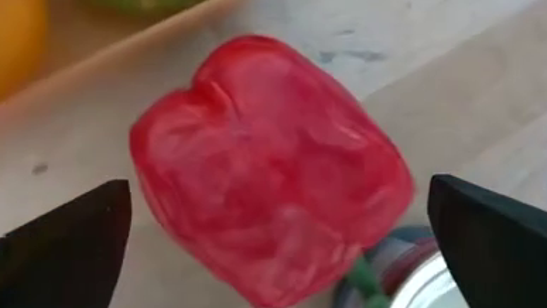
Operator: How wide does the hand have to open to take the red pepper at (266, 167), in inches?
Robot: 2.6
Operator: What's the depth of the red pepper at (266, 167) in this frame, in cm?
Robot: 11.8
